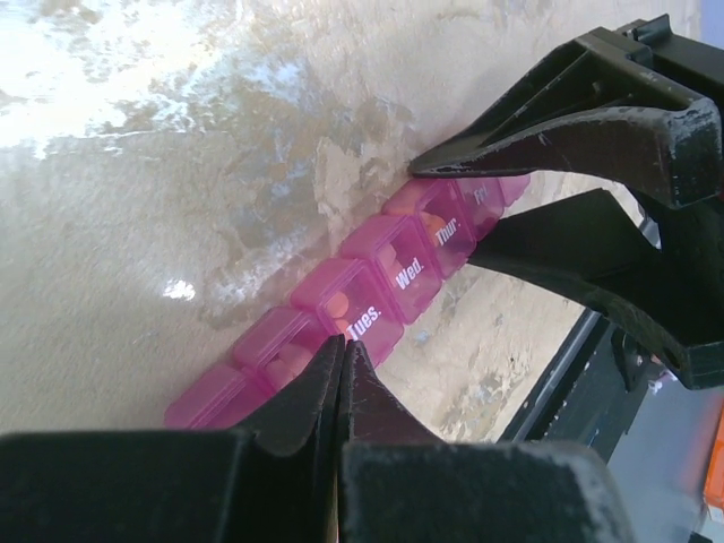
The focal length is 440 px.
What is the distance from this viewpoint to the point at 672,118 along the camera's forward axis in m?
0.091

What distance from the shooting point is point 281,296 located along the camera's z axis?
16.4 cm

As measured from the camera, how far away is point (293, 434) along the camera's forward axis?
0.072 metres

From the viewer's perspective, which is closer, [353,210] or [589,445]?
[353,210]

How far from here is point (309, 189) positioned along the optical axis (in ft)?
0.550

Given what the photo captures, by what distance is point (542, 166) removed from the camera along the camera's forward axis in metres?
0.144

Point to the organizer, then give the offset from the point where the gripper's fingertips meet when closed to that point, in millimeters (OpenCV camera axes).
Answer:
(390, 272), offset (16, -26, 20)

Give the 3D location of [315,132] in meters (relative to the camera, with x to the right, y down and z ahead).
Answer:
(-0.020, -0.054, 0.167)

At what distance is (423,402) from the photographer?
226mm

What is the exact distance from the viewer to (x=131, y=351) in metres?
0.132

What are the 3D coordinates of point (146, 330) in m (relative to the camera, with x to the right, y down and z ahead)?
(-0.068, 0.017, 0.134)

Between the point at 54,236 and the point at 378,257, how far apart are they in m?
0.099

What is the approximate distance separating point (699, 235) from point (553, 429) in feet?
0.795

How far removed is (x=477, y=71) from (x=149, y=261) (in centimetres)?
18.6

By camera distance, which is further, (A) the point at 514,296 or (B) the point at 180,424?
(A) the point at 514,296

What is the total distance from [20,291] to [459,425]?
8.41 inches

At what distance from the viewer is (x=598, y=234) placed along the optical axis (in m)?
0.177

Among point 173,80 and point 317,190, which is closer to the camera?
point 173,80
